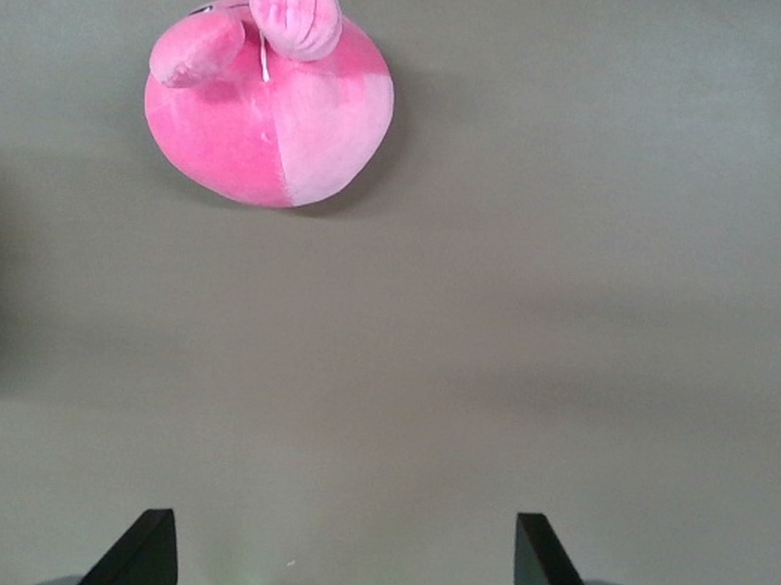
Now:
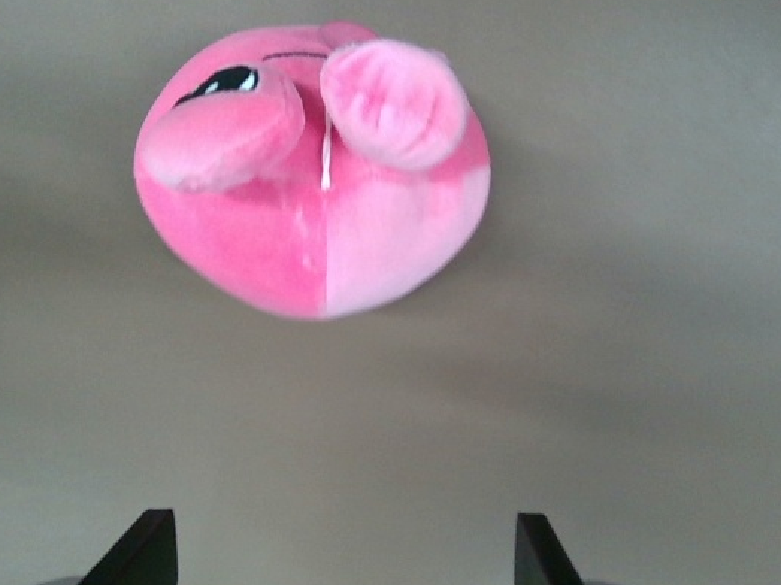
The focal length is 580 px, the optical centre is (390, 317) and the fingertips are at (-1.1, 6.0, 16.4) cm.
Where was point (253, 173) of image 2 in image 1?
[217, 63]
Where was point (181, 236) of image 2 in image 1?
[182, 145]
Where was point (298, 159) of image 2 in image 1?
[246, 63]
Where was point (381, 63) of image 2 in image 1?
out of view
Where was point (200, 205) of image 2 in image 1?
[190, 114]
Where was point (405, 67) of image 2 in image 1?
out of view
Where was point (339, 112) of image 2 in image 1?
[263, 21]
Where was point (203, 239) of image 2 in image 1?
[196, 140]
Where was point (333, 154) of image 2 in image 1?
[268, 58]
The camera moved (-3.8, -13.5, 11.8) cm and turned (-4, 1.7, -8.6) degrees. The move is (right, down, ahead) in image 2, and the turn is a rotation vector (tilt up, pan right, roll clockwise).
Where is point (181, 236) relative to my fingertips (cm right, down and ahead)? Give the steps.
Match in image 1: (182, 145)
Lens distortion: small
Without the rotation = (182, 145) rotated by (4, -1.7, 8.6) degrees = (189, 66)
Parallax in y = 66 - 236 = -170 px
Pixels from centre = 66 - 317 = -251 px
Depth = (focal length · move down - pixels from centre · move ahead) / parallax = (580 · (-13.5) - (-251) · 11.8) / (-170) = (-7830 - (-2961.8)) / (-170) = -4868.2 / (-170) = 28.6 cm
Right of the camera = (x - centre x) · depth / focal length = (181 - 390) · 28.6 / 580 = -10.3 cm
Down from the camera = (y - centre y) · depth / focal length = (236 - 317) · 28.6 / 580 = -4.0 cm
From the fingertips = (right, down, depth) - fingertips = (-10.3, -4.0, 28.6) - (-1.1, 6.0, 16.4) = (-9.2, -10.0, 12.2) cm
Would the fingertips close on that exact spot? no
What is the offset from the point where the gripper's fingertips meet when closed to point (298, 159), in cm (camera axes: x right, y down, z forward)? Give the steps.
Match in image 1: (246, 63)
Lens distortion: small
Without the rotation = (246, 63) rotated by (4, -1.7, 8.6) degrees = (267, -10)
Parallax in y = -10 - 159 = -169 px
Pixels from centre = -10 - 317 = -327 px
Depth = (focal length · move down - pixels from centre · move ahead) / parallax = (580 · (-13.5) - (-327) · 11.8) / (-169) = (-7830 - (-3858.6)) / (-169) = -3971.4 / (-169) = 23.5 cm
Right of the camera = (x - centre x) · depth / focal length = (298 - 390) · 23.5 / 580 = -3.7 cm
Down from the camera = (y - centre y) · depth / focal length = (159 - 317) · 23.5 / 580 = -6.4 cm
From the fingertips = (right, down, depth) - fingertips = (-3.7, -6.4, 23.5) - (-1.1, 6.0, 16.4) = (-2.6, -12.4, 7.1) cm
Would the fingertips close on that exact spot? no
